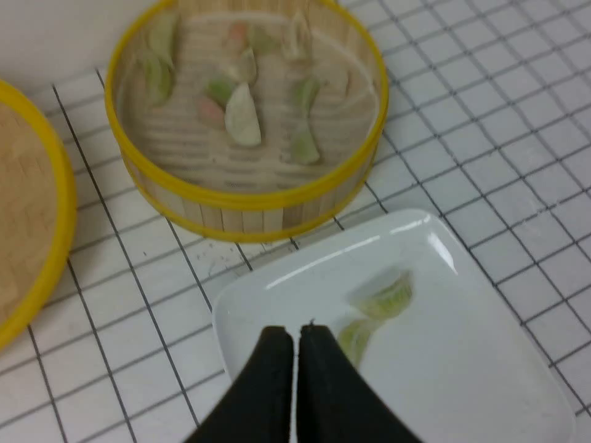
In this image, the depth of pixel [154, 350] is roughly 46.2 cm.
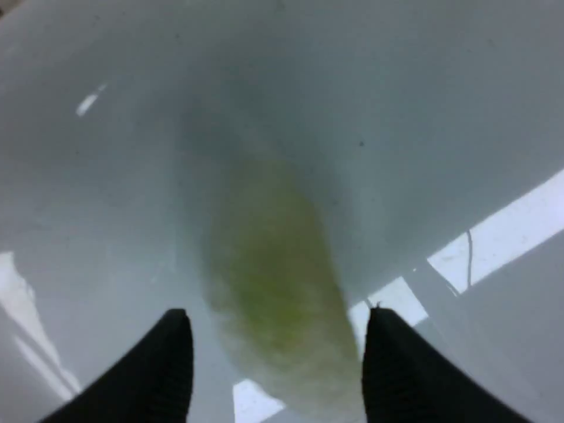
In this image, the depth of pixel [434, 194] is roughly 14.8 cm.
